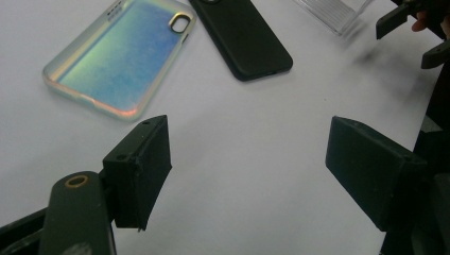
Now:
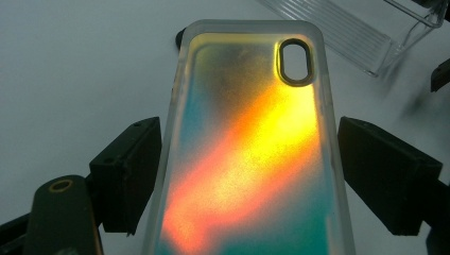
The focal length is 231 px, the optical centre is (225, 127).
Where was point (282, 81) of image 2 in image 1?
moved
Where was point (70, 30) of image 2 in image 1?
out of view
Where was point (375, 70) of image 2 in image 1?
[339, 29]
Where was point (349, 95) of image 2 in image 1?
[316, 42]
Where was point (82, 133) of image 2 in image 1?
[98, 25]
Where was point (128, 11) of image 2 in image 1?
out of view
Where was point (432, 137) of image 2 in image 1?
[376, 82]
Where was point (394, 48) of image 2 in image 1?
[356, 18]
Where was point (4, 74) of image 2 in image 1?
out of view
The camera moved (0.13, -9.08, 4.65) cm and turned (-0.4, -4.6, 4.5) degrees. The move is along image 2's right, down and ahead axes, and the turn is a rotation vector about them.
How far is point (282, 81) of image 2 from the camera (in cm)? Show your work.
Match in image 1: it moved, so can't triangulate
Depth by eye ~ 9.5 cm
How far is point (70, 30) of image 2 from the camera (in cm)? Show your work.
Match in image 1: out of view, so can't triangulate
Depth by eye ~ 21.5 cm
